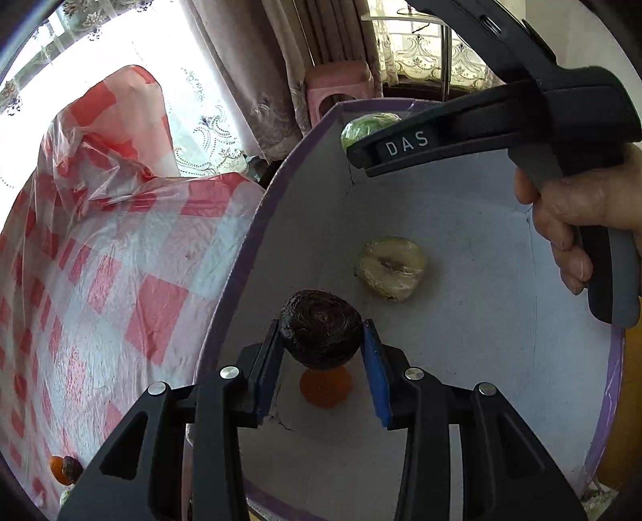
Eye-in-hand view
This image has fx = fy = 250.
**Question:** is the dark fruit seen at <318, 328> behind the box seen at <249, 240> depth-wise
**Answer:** No

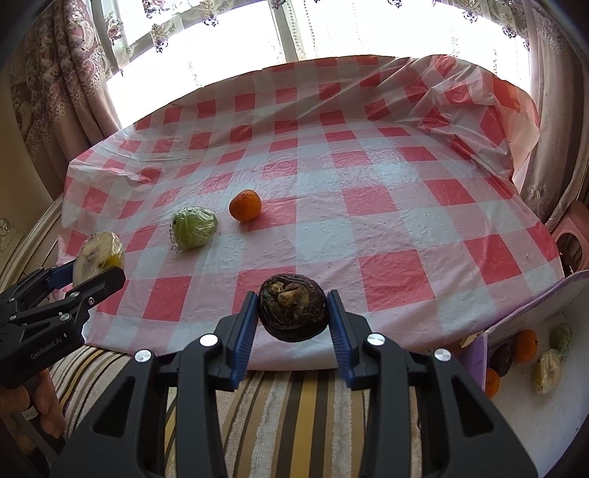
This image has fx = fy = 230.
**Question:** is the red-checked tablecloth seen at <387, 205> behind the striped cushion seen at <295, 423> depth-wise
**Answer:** Yes

